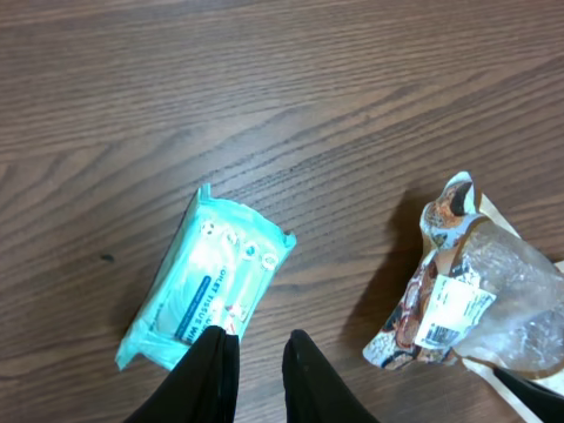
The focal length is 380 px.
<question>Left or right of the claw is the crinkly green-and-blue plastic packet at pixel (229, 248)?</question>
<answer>left</answer>
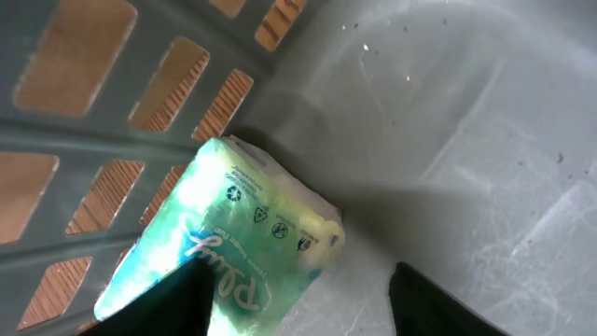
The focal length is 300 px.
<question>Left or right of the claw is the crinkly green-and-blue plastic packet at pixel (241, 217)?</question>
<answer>left</answer>
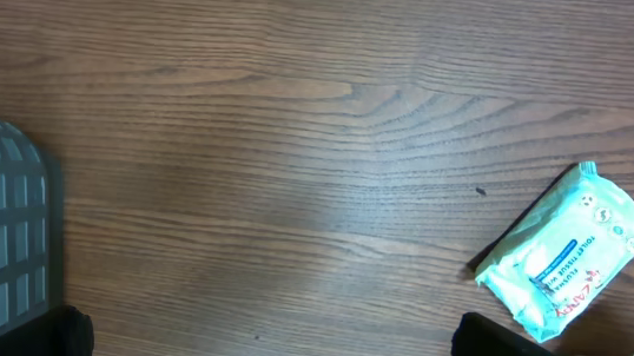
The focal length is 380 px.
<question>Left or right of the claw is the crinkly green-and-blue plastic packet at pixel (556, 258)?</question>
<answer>right</answer>
